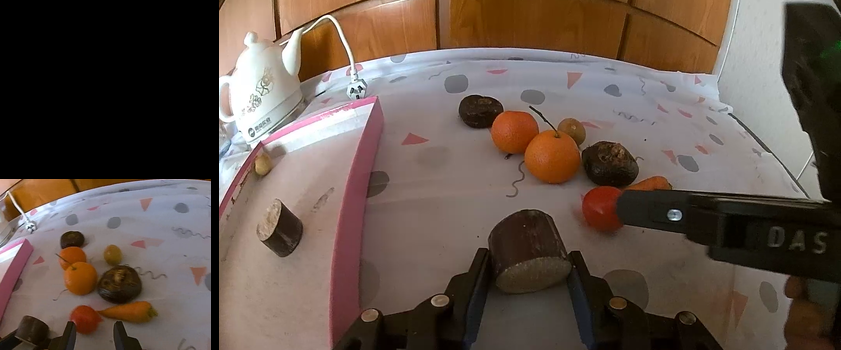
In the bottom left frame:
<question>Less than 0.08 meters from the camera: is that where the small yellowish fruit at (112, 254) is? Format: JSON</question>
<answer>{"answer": false}</answer>
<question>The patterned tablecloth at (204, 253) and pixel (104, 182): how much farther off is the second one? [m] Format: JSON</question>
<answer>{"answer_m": 0.224}</answer>
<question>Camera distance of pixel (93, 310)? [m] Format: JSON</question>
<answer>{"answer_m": 0.144}</answer>
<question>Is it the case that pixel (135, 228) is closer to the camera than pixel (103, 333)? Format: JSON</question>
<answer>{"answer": false}</answer>
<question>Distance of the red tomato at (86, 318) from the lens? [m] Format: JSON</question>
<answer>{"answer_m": 0.132}</answer>
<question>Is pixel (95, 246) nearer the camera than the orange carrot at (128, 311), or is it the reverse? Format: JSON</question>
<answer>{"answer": "orange carrot at (128, 311)"}</answer>
